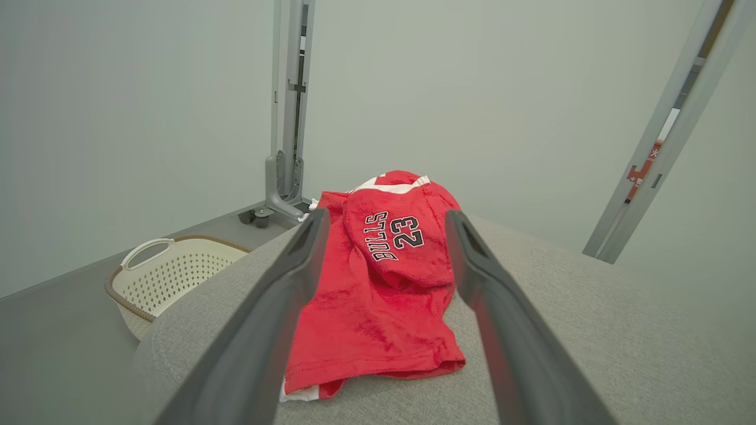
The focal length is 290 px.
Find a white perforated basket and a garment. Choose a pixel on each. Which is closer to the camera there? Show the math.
White perforated basket: pixel (145, 287), depth: about 62.6 cm
Garment: pixel (374, 331), depth: about 25.1 cm
Depths: 25.1 < 62.6
Closer: garment
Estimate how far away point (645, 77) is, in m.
0.605
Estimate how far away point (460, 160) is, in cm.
84.9
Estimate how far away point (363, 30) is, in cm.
86.4
